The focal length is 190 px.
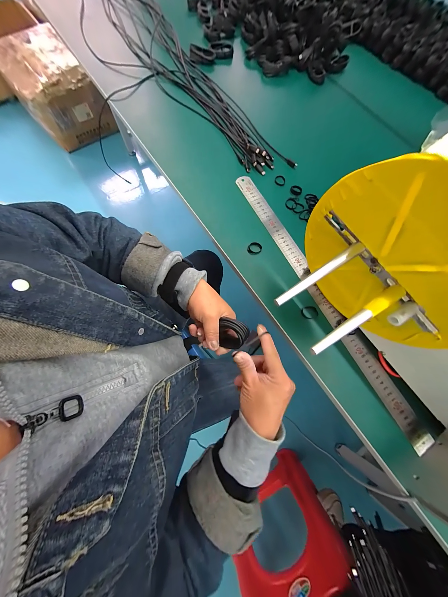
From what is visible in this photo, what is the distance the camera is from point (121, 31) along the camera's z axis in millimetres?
609

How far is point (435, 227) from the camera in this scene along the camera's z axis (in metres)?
0.152

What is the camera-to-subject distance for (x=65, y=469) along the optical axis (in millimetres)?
136

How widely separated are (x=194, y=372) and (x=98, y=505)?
192 millimetres

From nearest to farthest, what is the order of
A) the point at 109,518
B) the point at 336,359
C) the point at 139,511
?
1. the point at 109,518
2. the point at 139,511
3. the point at 336,359

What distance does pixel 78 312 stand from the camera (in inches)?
6.24

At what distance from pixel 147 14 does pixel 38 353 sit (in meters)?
1.147

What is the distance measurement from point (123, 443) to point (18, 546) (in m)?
0.057

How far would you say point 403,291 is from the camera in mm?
192

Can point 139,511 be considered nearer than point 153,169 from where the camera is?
Yes

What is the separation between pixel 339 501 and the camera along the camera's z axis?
0.735 meters

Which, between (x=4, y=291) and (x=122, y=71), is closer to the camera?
(x=4, y=291)

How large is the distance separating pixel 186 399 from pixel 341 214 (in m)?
0.293

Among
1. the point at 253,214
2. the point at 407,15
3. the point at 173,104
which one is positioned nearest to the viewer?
the point at 253,214

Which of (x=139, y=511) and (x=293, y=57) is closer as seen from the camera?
(x=139, y=511)

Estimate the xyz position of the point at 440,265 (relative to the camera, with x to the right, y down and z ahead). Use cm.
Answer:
(18.1, -2.8, 15.9)

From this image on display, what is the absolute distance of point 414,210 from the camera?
0.156 meters

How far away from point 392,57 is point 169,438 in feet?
3.945

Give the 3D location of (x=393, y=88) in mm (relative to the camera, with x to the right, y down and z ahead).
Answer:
(580, -718, 653)

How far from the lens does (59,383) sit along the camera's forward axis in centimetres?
15.4

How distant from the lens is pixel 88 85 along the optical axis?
4.283ft

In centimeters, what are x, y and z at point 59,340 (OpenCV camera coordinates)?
(-12.8, 3.2, 14.8)

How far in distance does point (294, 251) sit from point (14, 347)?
0.413m
